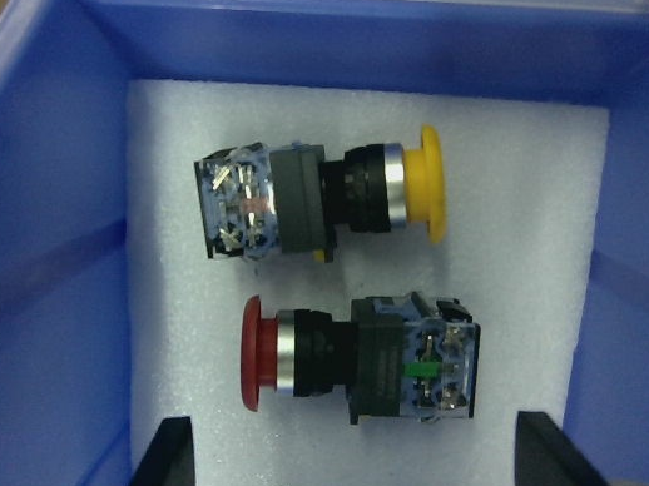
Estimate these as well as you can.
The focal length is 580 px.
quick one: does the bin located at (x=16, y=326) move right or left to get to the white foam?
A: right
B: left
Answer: A
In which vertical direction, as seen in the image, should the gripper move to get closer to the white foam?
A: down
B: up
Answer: B
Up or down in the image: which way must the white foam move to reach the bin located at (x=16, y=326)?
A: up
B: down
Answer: B
